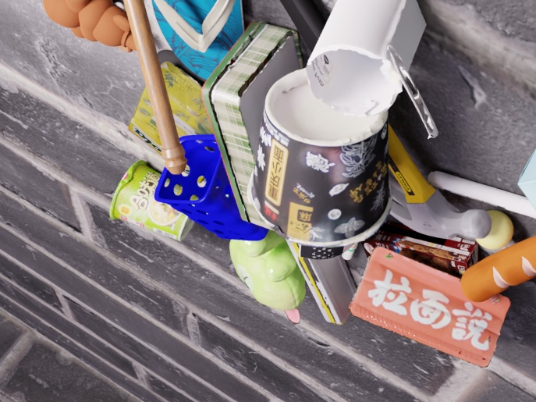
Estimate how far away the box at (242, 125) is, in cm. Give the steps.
Opposite edges: (276, 25), (243, 219)
True size ≈ 20.4 cm
Apparent size = √((276 - 243)² + (219 - 25)²) = 197 px
Focal length ≈ 720 px
Distance from the camera = focal length · true size / apparent size = 720 · 20.4 / 197 = 74.6 cm
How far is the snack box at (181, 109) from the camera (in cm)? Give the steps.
Opposite edges: (197, 81), (150, 147)
True size ≈ 9.9 cm
Apparent size = √((197 - 150)² + (147 - 81)²) = 81 px
Distance from the camera = focal length · true size / apparent size = 720 · 9.9 / 81 = 88.0 cm
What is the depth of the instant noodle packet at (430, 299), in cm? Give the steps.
Opposite edges: (361, 279), (499, 335)
True size ≈ 18.1 cm
Apparent size = √((499 - 361)² + (335 - 279)²) = 149 px
Distance from the camera = focal length · true size / apparent size = 720 · 18.1 / 149 = 87.5 cm
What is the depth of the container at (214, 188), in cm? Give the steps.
Opposite edges: (163, 170), (268, 232)
True size ≈ 14.1 cm
Apparent size = √((268 - 163)² + (232 - 170)²) = 122 px
Distance from the camera = focal length · true size / apparent size = 720 · 14.1 / 122 = 83.2 cm
